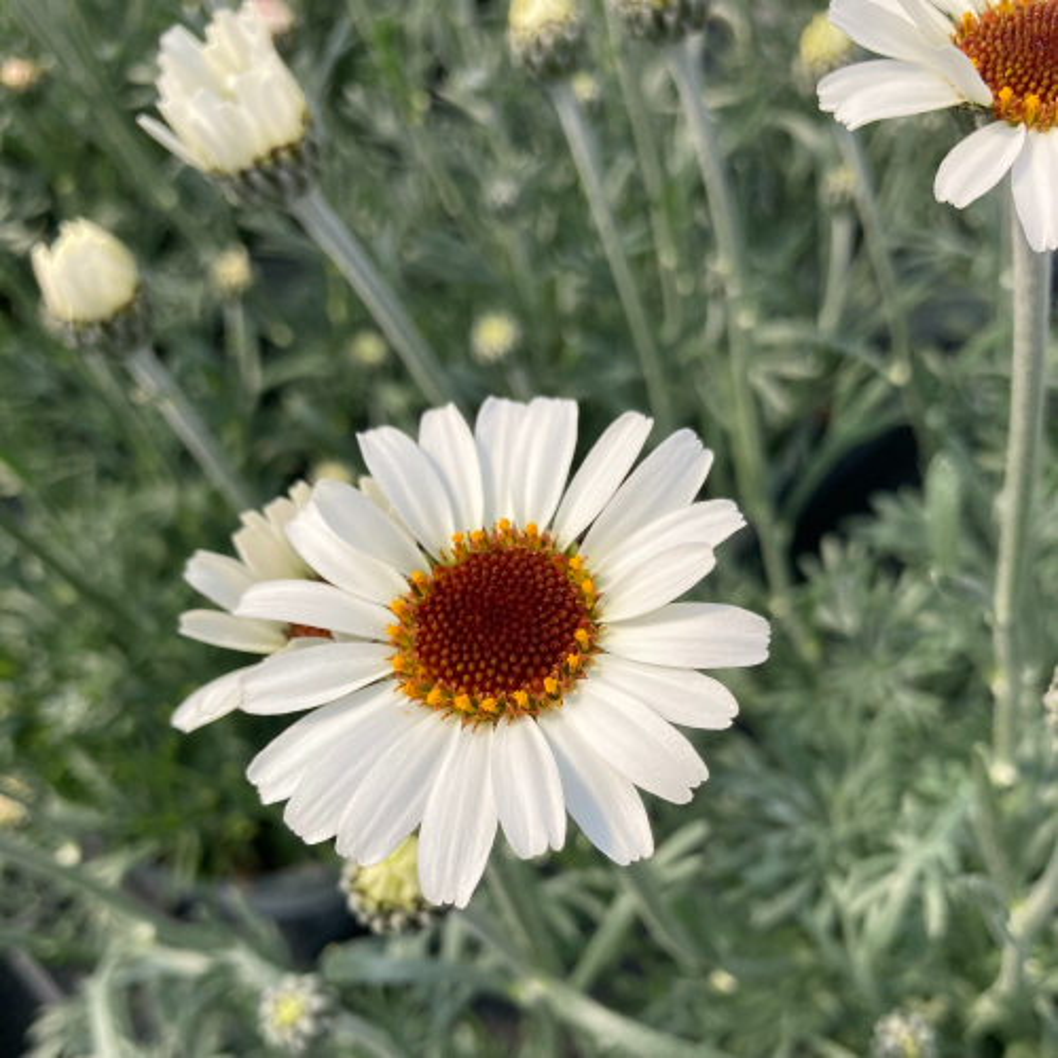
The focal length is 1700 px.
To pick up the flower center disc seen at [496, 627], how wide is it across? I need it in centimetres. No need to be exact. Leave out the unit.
2

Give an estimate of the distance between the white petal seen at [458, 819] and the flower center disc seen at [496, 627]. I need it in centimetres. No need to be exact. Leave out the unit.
2

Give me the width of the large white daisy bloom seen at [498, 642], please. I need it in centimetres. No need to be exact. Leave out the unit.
5

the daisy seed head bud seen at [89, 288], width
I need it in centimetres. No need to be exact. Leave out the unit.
1

